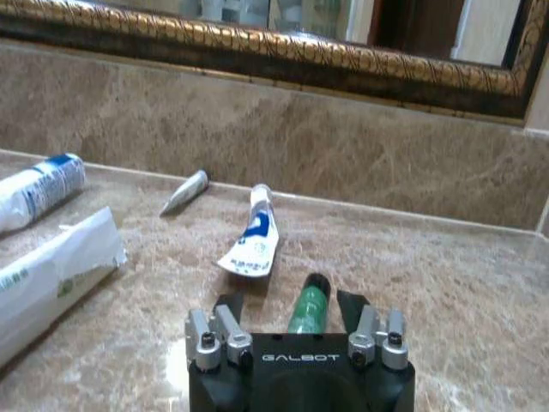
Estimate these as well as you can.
Could you estimate how far the flat white packet at pixel (51, 275) is from the camera (mm)? Number only.
184

Could you estimate how far the rounder blue-marked tube at pixel (39, 190) is from the camera (mm)? Number only.
293

Could you estimate how far the spot at pixel (269, 324) is from the camera (mm)? Number only.
226

Could you estimate how far the thin white stick at pixel (184, 192) is from the camera (mm)? Number only.
362

Could you estimate how far the spot at pixel (326, 212) is from the camera (mm)? Number only.
419

